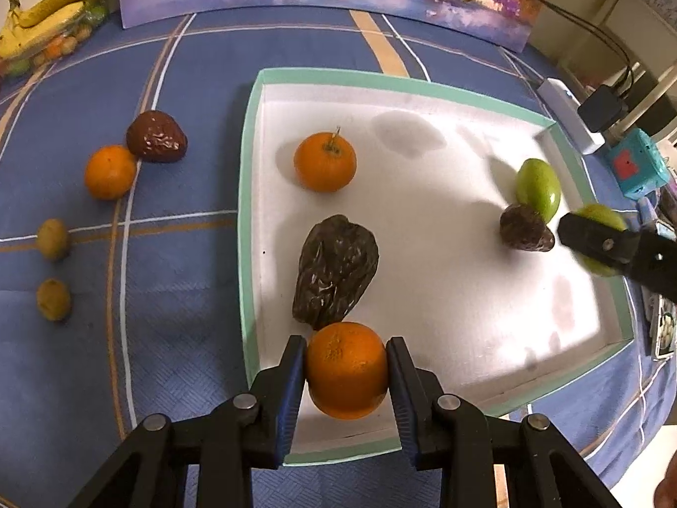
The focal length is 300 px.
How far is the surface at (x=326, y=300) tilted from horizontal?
Around 25°
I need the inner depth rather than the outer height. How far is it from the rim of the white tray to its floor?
Around 1.0in
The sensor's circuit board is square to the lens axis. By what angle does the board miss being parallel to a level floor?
Around 23°
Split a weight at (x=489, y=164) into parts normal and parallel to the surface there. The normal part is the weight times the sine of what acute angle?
Around 89°
